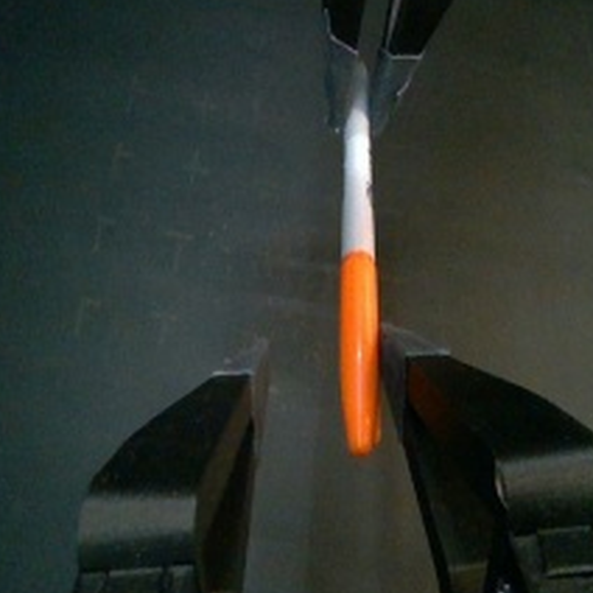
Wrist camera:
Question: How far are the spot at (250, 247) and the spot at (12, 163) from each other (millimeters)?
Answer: 163 mm.

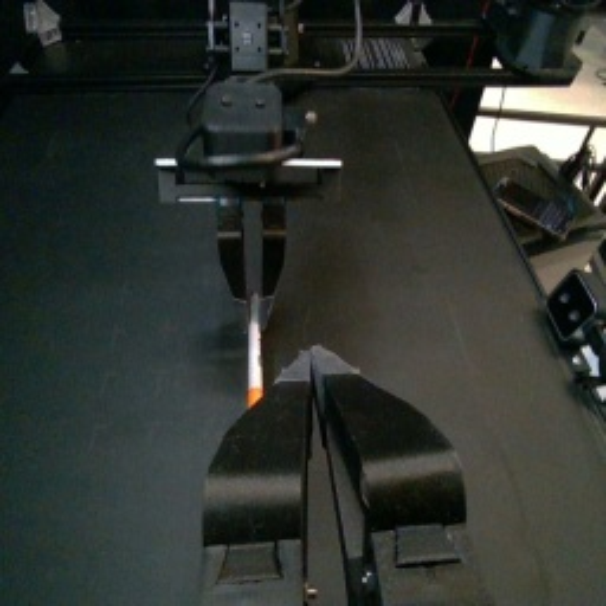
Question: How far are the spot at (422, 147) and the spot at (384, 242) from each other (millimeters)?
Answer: 184 mm.

